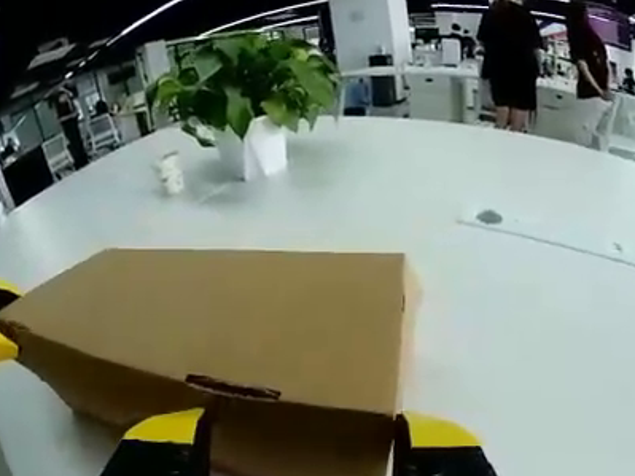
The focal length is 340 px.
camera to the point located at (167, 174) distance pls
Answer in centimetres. 65.4 centimeters
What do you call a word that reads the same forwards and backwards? A palindrome
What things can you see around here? A cardboard box, a potted plant, a white table, people and office furniture
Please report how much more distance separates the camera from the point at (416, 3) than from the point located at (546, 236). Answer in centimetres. 461.7 centimeters
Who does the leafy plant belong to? I can't tell from the photo who owns the plant.
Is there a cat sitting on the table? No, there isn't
